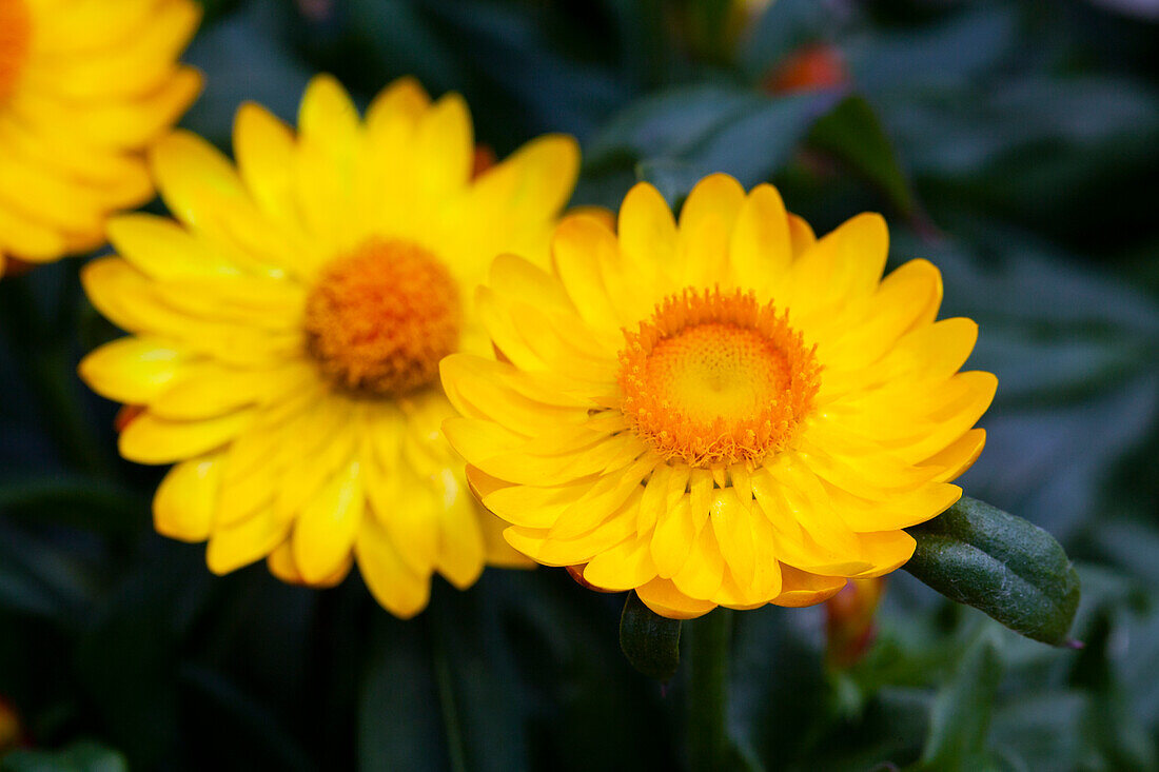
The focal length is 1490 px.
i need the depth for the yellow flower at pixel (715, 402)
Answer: Approx. 14.8 cm
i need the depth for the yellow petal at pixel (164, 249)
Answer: Approx. 17.0 cm
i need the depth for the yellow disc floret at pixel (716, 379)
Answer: Approx. 15.0 cm
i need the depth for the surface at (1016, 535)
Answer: Approx. 13.9 cm
